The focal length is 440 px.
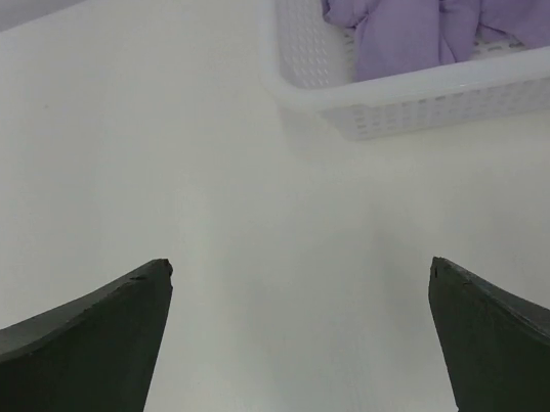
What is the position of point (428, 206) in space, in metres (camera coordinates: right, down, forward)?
(0.110, 0.000, 0.310)

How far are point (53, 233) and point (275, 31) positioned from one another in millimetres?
264

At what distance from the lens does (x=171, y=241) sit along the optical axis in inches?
14.18

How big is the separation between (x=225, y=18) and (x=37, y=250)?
27.9cm

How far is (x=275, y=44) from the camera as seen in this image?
0.907 feet

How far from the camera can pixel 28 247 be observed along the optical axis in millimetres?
401

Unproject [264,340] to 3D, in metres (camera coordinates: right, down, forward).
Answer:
(-0.007, 0.094, 0.305)

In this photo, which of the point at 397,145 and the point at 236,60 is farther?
the point at 236,60

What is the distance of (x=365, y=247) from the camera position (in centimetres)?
31.1

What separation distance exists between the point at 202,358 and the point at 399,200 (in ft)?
0.594

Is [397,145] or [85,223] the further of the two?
[85,223]

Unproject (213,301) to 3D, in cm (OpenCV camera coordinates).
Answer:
(-4.5, 7.1, 32.9)

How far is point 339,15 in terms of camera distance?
1.213 feet

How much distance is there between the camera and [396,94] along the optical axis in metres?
0.237

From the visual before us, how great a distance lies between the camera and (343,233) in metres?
0.320

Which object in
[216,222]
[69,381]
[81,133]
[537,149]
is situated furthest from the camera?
[81,133]

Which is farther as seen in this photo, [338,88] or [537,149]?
[537,149]

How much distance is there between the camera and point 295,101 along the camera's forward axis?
0.252m

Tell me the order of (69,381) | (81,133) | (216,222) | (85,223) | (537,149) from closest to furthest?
(69,381), (537,149), (216,222), (85,223), (81,133)

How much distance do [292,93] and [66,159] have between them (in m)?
0.273

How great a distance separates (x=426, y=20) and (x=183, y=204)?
236mm

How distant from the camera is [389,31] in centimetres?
33.6

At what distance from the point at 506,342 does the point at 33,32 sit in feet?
1.931
